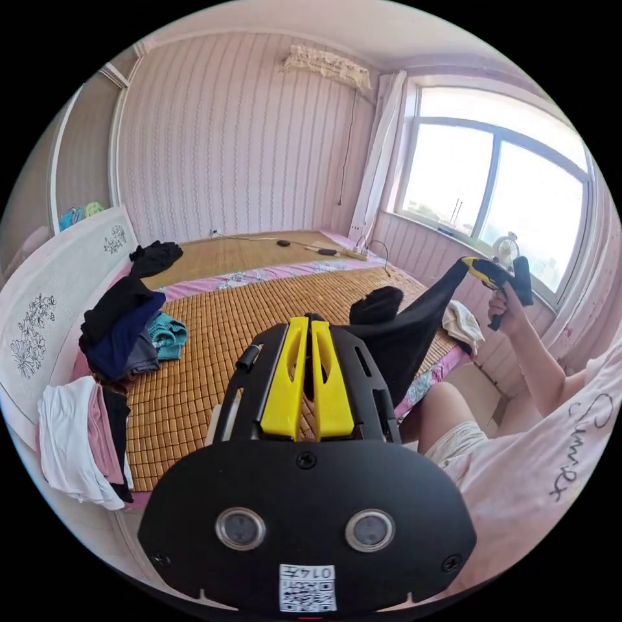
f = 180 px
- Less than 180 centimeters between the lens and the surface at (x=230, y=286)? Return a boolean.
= True
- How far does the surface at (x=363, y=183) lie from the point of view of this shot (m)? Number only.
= 1.602
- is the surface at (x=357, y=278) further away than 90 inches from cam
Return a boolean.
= False
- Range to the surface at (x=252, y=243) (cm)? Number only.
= 139.7
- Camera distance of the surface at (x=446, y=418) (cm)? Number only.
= 44.2
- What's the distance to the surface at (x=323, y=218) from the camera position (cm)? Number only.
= 178.5
